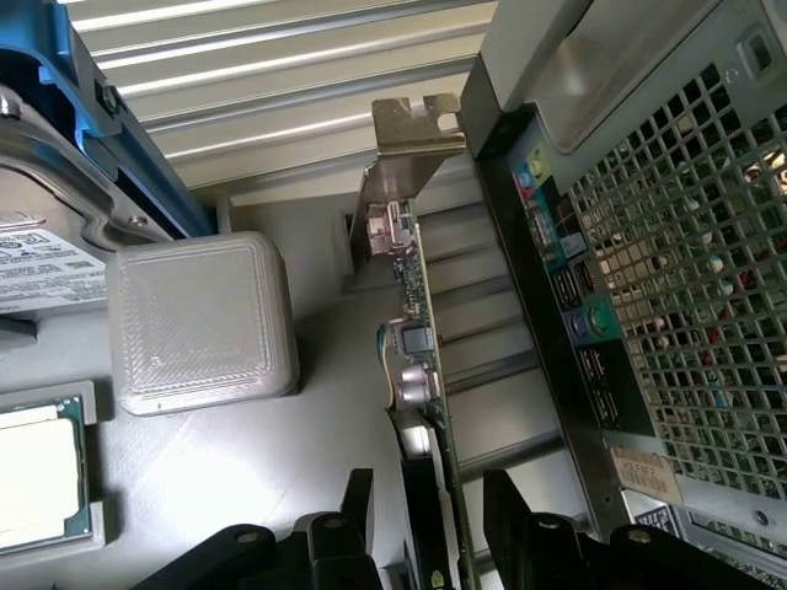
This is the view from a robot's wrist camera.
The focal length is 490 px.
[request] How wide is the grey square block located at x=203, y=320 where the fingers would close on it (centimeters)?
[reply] 2.9cm
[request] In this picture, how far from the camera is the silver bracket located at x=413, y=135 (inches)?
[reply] 3.9in
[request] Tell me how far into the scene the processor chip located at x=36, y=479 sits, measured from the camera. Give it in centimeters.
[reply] 18.3cm
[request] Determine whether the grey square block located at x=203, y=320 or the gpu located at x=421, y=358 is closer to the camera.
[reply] the grey square block
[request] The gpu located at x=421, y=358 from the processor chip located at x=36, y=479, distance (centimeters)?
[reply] 15.9cm
